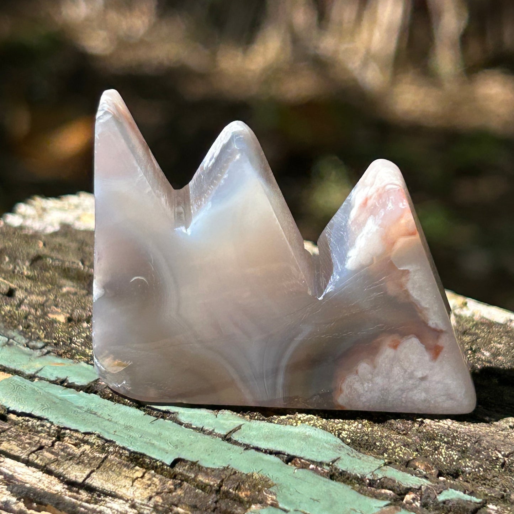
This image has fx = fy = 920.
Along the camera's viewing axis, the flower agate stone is 14.1 cm out.
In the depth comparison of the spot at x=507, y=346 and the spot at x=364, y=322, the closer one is the spot at x=364, y=322.
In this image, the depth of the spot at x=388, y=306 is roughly 14.1 cm.
